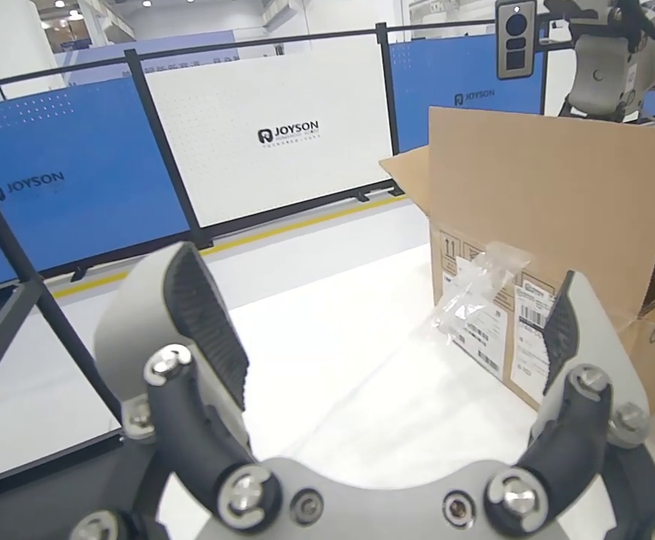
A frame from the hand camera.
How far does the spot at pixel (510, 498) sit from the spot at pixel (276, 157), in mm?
2600 mm.
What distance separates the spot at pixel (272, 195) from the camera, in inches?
102.6 in.
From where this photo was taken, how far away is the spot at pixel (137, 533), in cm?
7.1 cm.
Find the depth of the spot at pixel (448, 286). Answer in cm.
40.4 cm.
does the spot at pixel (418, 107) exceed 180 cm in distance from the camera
Yes.
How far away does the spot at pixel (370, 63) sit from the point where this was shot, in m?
2.361 m.
